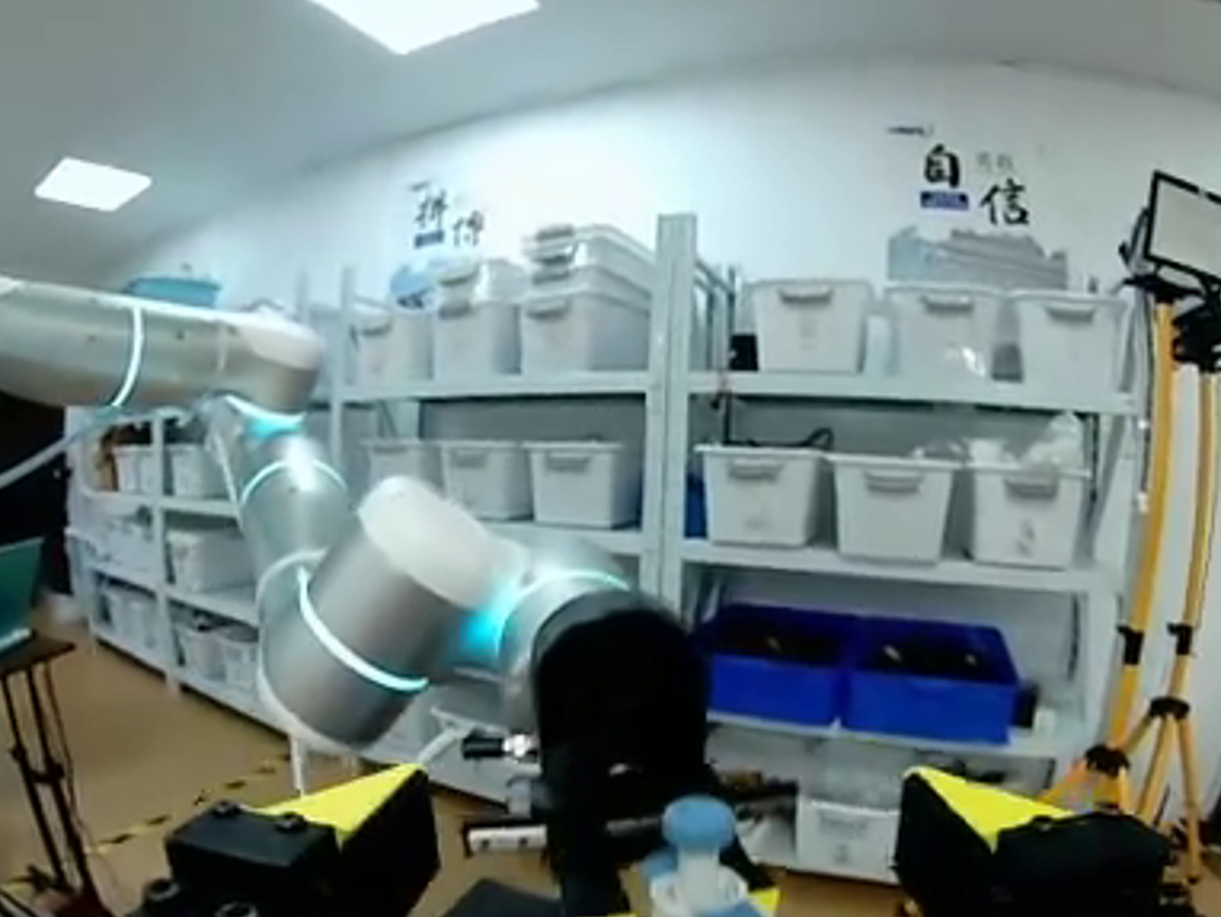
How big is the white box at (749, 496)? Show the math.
Real span ≈ 25.5 cm
Opposite edges: (707, 496), (816, 496)
Span in pixels = 816 − 707 = 109 px
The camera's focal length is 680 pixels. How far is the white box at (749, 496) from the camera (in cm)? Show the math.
Depth = focal length × real span / span in pixels = 680 × 25.5 / 109 = 159.1 cm
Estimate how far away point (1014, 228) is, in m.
1.788
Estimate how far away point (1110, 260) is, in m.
1.691
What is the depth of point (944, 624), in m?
1.937
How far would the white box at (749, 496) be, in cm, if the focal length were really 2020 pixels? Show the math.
Depth = focal length × real span / span in pixels = 2020 × 25.5 / 109 = 472.6 cm
